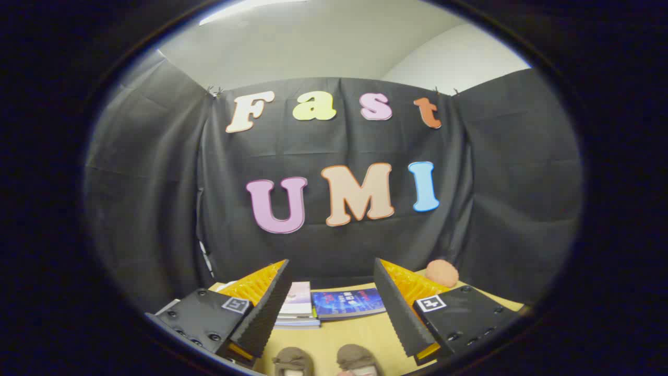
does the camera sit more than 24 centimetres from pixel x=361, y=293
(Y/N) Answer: Y
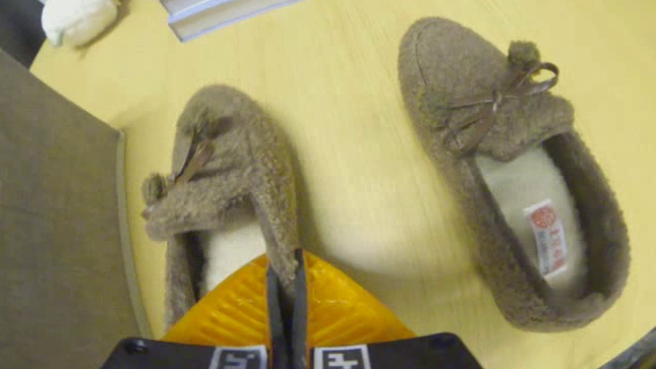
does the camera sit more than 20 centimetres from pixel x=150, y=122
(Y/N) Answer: Y
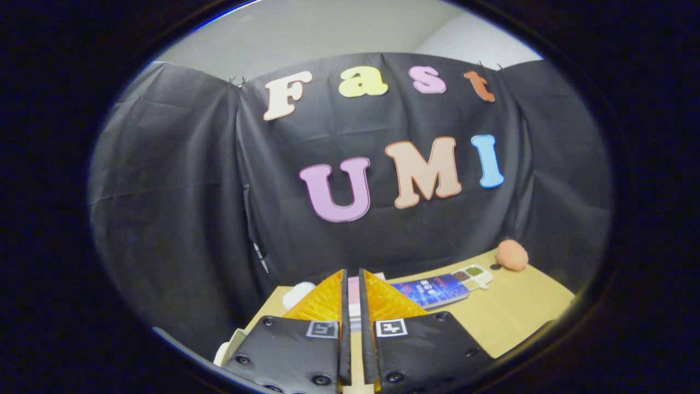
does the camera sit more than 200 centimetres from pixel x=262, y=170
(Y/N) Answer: N
